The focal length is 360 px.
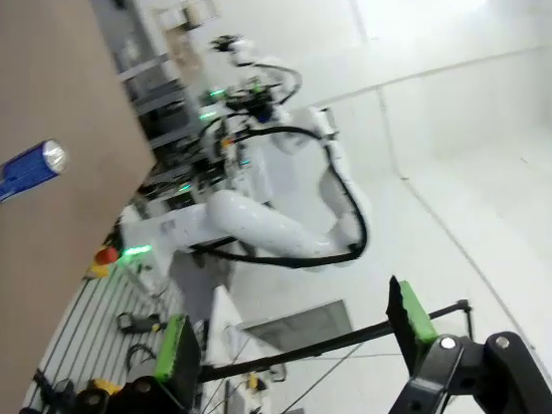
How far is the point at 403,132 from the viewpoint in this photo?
431.8 centimetres

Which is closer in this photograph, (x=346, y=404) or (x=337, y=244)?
(x=337, y=244)

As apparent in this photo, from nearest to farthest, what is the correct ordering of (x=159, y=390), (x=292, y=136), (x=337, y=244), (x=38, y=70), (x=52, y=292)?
(x=159, y=390), (x=52, y=292), (x=38, y=70), (x=337, y=244), (x=292, y=136)

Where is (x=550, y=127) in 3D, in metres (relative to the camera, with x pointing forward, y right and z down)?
(3.854, 3.708, -1.101)

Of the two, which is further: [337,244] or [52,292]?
[337,244]

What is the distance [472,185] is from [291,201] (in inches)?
79.51

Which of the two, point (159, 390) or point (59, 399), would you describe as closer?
point (159, 390)

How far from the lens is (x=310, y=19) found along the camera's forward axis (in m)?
3.701

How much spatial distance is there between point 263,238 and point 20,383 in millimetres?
665

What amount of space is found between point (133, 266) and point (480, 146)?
14.973 feet

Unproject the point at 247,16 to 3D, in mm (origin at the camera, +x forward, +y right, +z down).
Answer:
(3726, -319, -2157)

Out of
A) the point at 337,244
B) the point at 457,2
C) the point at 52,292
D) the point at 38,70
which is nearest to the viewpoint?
the point at 52,292

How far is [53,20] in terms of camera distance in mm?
660

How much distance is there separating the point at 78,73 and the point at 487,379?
3.051ft

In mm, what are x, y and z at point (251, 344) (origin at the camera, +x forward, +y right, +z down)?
(1423, -100, 565)

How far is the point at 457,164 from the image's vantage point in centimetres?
407.0

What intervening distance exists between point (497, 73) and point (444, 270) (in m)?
2.772

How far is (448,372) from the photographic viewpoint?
0.280ft

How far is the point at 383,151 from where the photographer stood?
4476 millimetres

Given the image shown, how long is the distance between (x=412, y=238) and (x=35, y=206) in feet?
10.751

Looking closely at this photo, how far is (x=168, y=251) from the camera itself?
101.0 cm

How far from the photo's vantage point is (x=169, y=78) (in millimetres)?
3837

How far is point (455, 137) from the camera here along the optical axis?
426.6 centimetres
